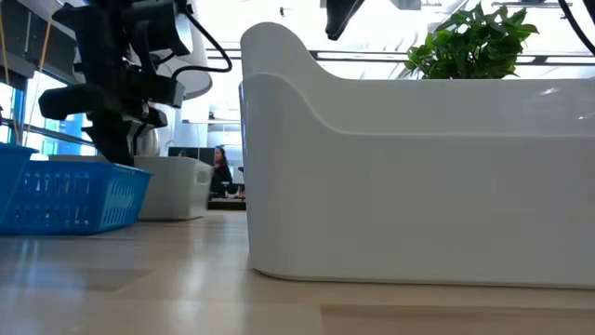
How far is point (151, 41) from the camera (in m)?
0.370
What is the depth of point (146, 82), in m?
0.369
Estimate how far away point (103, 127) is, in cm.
36.5
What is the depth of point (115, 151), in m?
0.379
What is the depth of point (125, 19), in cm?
35.6
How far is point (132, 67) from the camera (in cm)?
39.1
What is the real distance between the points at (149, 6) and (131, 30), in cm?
3.5
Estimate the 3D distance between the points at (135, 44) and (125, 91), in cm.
6.9
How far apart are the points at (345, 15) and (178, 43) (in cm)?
21.3
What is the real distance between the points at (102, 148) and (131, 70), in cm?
10.3
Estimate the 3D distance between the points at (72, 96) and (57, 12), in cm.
15.0
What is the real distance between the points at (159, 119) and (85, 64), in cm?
11.8
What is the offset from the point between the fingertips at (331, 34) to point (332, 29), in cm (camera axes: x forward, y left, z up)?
-2.0, 0.1, -0.3
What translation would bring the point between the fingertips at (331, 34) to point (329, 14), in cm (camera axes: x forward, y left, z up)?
-2.7, 0.5, 0.8
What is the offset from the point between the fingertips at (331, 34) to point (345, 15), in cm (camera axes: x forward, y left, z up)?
-2.9, -1.0, 0.6
